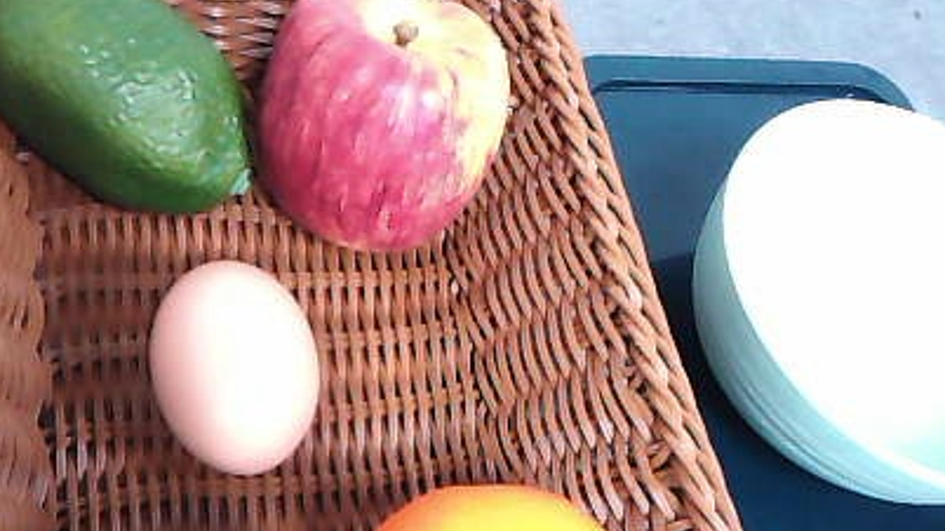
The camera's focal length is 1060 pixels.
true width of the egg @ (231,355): 43 mm
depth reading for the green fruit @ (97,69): 280 mm
